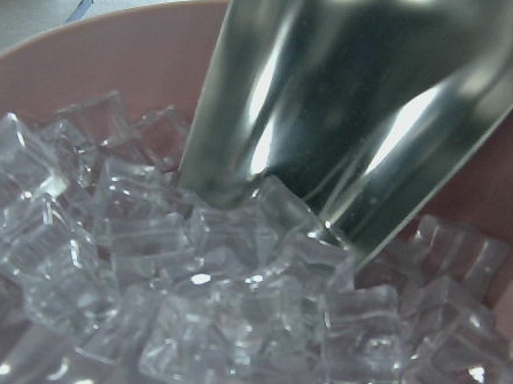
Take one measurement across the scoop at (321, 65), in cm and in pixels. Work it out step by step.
Real span ~ 8.9 cm
Endpoints: (222, 30), (494, 127)
Span in pixels = sqrt((494 - 222)**2 + (127 - 30)**2) = 289 px
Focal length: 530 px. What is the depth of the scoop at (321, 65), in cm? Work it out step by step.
Depth = focal length * real span / span in pixels = 530 * 8.9 / 289 = 16.3 cm
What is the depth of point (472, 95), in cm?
14.9
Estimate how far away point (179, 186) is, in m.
0.199
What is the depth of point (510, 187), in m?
0.175
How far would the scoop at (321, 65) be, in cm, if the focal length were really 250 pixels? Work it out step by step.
Depth = focal length * real span / span in pixels = 250 * 8.9 / 289 = 7.7 cm
